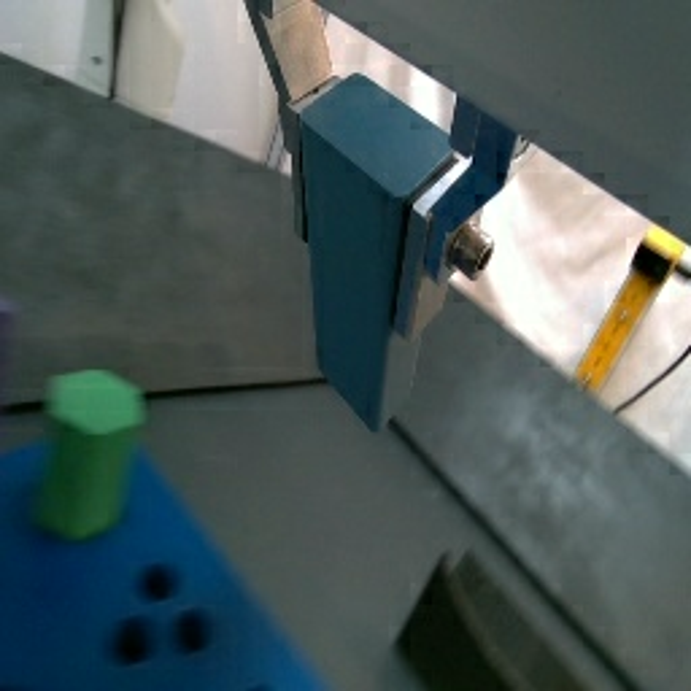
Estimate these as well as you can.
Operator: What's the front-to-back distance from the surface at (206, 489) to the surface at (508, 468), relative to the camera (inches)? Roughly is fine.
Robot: 7 inches
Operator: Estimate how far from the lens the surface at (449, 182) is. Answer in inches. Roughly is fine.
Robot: 4 inches
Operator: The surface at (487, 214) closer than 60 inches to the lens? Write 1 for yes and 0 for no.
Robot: 1
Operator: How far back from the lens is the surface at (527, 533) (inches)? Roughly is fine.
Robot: 19 inches
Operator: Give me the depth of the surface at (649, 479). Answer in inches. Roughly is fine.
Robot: 19 inches
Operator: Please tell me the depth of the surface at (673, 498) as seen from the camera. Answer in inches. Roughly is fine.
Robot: 19 inches
